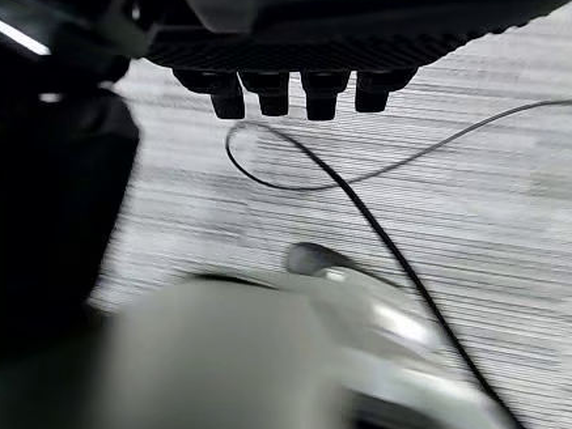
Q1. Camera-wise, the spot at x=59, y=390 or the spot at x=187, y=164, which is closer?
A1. spot at x=59, y=390

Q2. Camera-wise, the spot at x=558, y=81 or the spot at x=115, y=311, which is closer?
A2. spot at x=115, y=311

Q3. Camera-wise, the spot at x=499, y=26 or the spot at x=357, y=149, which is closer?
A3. spot at x=499, y=26

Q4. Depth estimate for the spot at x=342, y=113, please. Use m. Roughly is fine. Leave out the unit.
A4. 0.65

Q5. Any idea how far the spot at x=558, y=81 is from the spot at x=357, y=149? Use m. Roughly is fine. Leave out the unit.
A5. 0.32

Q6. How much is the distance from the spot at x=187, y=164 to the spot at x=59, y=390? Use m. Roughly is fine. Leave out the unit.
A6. 0.63

